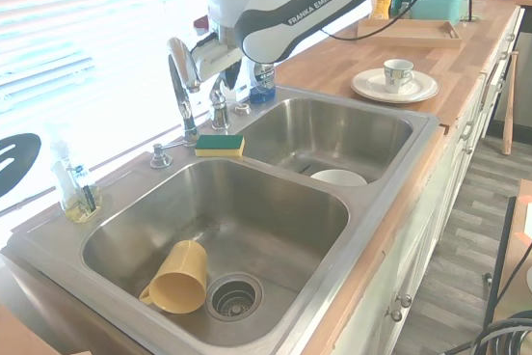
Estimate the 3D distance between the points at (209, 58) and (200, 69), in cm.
2.8
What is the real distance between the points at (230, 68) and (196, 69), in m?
0.104
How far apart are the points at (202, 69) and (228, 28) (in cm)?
10.0
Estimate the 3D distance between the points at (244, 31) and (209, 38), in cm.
14.6
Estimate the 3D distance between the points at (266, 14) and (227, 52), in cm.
21.7
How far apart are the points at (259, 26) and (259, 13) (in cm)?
1.9
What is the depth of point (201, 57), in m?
0.718
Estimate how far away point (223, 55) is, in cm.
76.5
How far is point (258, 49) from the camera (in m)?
0.604
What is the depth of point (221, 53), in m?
0.755
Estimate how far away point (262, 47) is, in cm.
60.0
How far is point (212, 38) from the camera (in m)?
0.718
